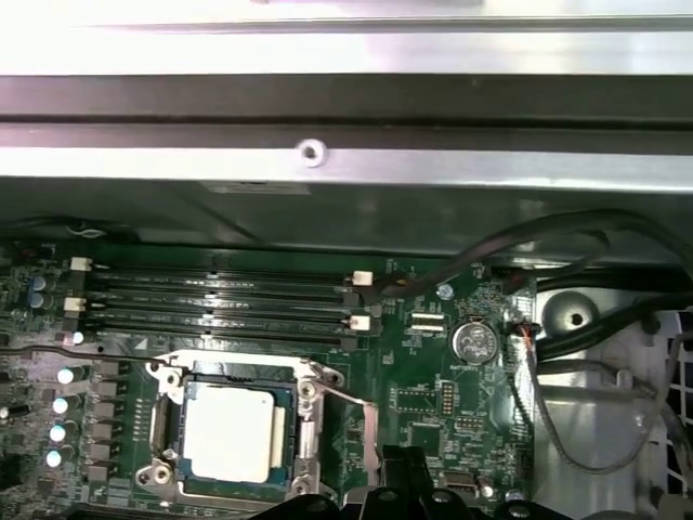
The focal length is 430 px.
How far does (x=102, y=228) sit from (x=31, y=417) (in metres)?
0.103

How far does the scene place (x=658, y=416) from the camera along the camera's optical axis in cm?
19.4

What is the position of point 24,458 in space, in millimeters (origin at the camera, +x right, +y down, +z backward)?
(-161, 96, -212)

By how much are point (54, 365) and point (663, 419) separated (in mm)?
292

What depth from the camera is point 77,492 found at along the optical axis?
210mm

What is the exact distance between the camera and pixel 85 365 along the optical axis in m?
0.214

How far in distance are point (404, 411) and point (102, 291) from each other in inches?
6.38

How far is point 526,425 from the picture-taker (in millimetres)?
202

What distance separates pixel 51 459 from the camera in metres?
0.209

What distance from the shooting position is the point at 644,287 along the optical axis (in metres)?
0.203

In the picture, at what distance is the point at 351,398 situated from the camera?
0.675 ft

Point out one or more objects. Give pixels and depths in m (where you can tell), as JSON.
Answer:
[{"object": "computer case", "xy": [314, 151]}, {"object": "green circuit board", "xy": [433, 385], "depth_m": 0.209}, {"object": "silvery locking lever", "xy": [370, 434], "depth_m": 0.202}, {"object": "cpu cover", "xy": [227, 433], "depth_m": 0.204}]

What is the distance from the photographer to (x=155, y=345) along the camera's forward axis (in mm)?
212

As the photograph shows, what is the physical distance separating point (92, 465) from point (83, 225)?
0.117 meters

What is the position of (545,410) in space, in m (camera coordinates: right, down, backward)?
(0.093, 0.067, -0.199)
